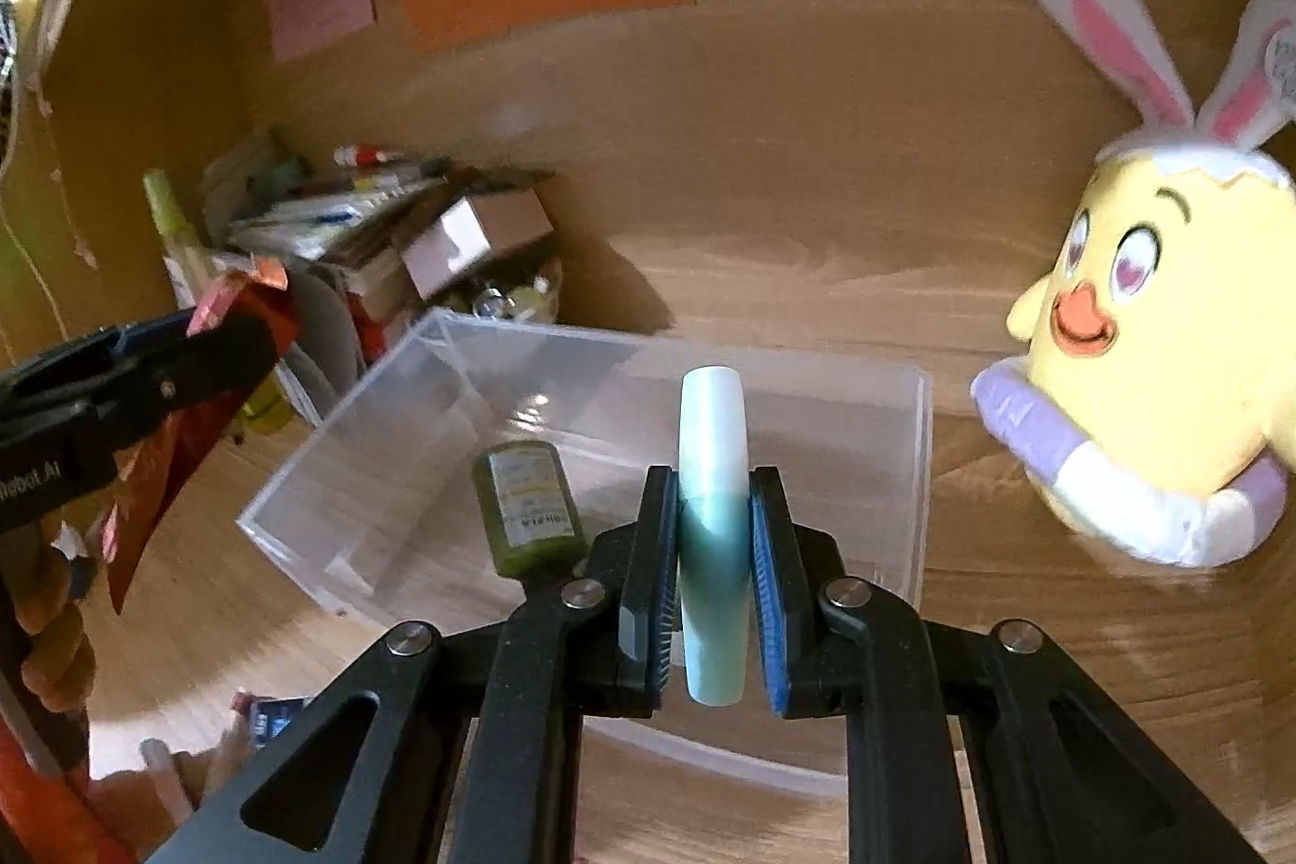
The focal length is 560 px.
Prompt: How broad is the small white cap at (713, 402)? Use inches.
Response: I'd say 0.6 inches.

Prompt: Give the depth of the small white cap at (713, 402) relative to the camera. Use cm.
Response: Looks like 12.2 centimeters.

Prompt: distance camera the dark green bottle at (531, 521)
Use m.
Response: Roughly 0.204 meters from the viewpoint.

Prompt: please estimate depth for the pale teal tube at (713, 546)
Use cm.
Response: 9.9 centimeters.

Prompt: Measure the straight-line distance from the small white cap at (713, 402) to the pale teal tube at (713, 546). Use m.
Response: 0.034 meters

